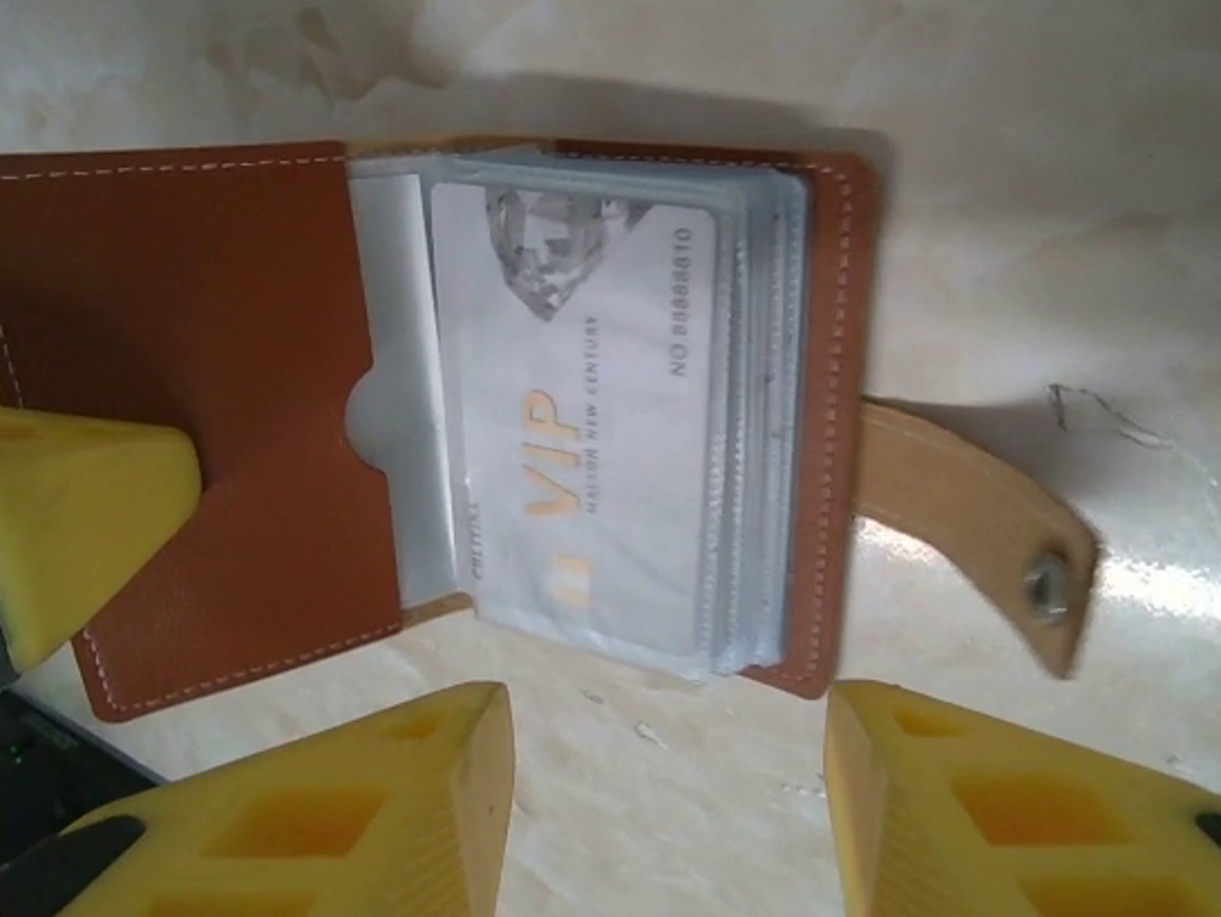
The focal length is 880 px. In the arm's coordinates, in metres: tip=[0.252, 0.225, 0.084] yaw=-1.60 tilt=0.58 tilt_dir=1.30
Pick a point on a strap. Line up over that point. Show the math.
Strap: pixel (967, 515)
Going straight down, the gripper lands at: (895, 478)
Error right in the picture ≈ 0.014 m
Error up in the picture ≈ -0.002 m
Picture right, in the arm's axes = (cos(yaw), sin(yaw)) = (cos(-1.60), sin(-1.60)) = (-0.029, -1.000)
Picture up, in the arm's axes = (-sin(yaw), cos(yaw)) = (1.000, -0.029)
Move = error right × picture right + error up × picture up = 0.014 × (-0.029, -1.000) + (-0.002) × (1.000, -0.029) = (-0.002, -0.014) m
Goal = tip + move = (0.252, 0.225) + (-0.002, -0.014) = (0.250, 0.211) m
Length of the move = √((-0.002)² + (-0.014)²) = 0.014 m
Already lined up (within 0.02 m)? 0.014 < 0.02, so yes
